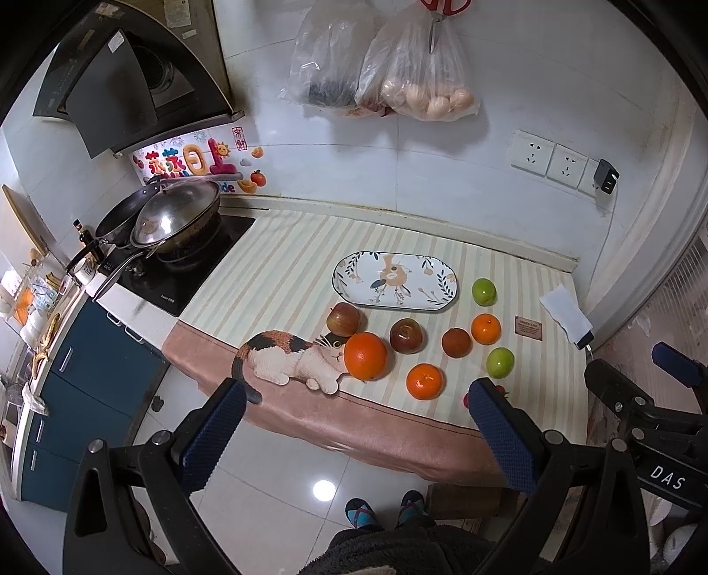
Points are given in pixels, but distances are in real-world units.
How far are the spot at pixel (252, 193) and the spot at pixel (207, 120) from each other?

0.335 meters

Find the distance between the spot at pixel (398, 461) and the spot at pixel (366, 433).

0.084 meters

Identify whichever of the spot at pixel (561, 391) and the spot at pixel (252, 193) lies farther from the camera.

the spot at pixel (252, 193)

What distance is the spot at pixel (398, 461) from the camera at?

0.418 meters

